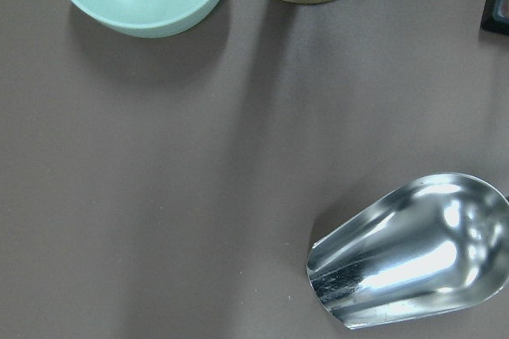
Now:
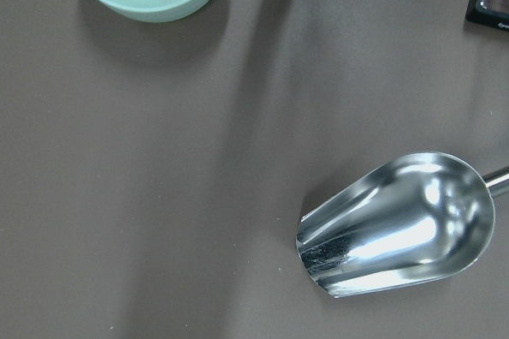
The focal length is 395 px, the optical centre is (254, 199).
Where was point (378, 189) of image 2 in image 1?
[394, 213]
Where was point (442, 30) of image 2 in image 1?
[457, 40]
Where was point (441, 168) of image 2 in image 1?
[461, 189]
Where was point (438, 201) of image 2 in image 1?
[458, 224]
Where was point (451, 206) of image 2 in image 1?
[472, 229]
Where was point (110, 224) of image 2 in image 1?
[108, 253]
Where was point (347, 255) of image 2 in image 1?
[362, 283]
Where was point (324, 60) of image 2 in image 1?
[332, 74]
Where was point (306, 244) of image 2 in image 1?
[318, 271]
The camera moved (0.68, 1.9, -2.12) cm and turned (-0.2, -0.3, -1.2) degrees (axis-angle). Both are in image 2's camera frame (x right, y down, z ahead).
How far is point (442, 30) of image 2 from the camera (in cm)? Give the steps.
Match in image 1: (457, 40)
Lens distortion: small
With the camera's turn undone = (457, 40) rotated by (0.2, 0.3, 1.2) degrees = (463, 42)
Parallax in x = 463 - 442 = 21 px
Pixels from centre = 463 - 254 = 209 px
Depth = (focal length · move right - pixels from centre · move ahead) / parallax = (395 · 0.68 - 209 · (-2.12)) / 21 = (268.6 - (-443.08)) / 21 = 711.68 / 21 = 33.9 cm
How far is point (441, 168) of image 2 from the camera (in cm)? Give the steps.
Match in image 1: (461, 189)
Lens distortion: small
With the camera's turn undone = (461, 189) rotated by (0.2, 0.3, 1.2) degrees = (464, 192)
Parallax in y = 192 - 168 = 24 px
Pixels from centre = 192 - 199 = -7 px
Depth = (focal length · move down - pixels from centre · move ahead) / parallax = (395 · 1.9 - (-7) · (-2.12)) / 24 = (750.5 - 14.84) / 24 = 735.66 / 24 = 30.7 cm
